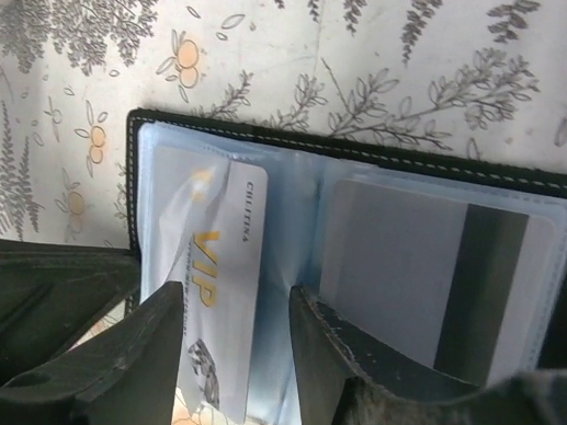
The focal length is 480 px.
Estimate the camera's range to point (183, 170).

15.9 cm.

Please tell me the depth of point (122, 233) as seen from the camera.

20.1 cm.

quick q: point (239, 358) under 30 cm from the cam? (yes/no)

Yes.

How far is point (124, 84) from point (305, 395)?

13.9 cm.

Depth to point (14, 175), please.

24.2 cm.

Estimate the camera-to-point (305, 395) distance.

11.4 cm.

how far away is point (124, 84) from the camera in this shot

18.7 cm.

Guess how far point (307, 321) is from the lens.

11.3 cm.

